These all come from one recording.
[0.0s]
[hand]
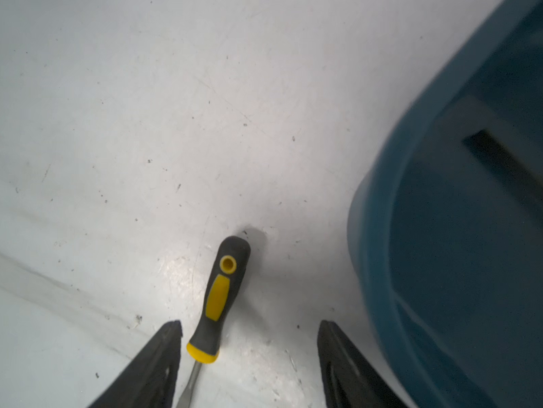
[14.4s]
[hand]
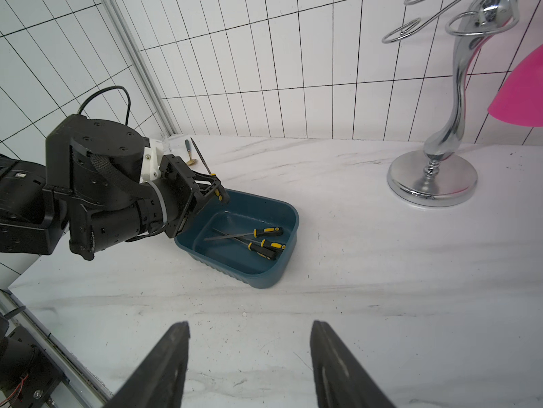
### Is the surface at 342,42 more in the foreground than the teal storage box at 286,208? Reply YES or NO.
NO.

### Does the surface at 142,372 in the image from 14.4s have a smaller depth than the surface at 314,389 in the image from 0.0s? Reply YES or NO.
YES.

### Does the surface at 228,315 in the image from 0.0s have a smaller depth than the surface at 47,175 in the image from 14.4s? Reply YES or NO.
YES.

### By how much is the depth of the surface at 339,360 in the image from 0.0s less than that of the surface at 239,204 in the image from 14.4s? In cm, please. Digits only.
43.4

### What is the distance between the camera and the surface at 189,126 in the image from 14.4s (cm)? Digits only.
90.3

